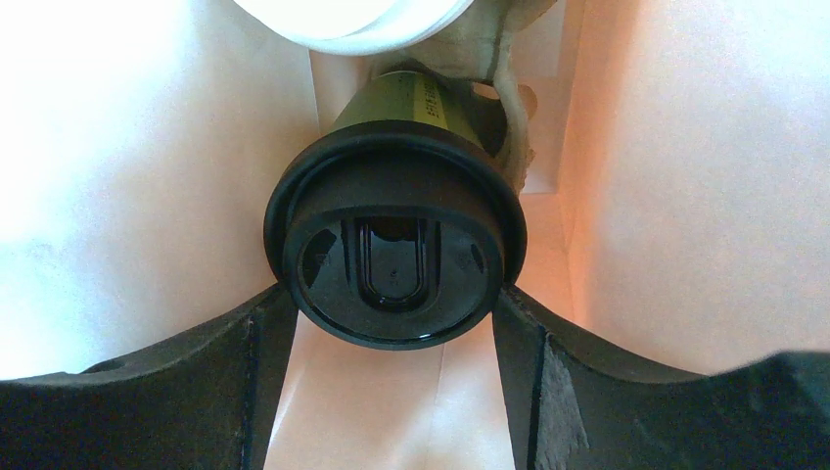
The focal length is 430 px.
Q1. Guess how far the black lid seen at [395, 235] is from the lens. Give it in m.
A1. 0.134 m.

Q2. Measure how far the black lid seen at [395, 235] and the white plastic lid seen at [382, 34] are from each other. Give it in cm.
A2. 6.1 cm.

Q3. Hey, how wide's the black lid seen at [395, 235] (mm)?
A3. 78 mm.

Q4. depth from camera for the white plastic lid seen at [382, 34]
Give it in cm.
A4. 12.7 cm.

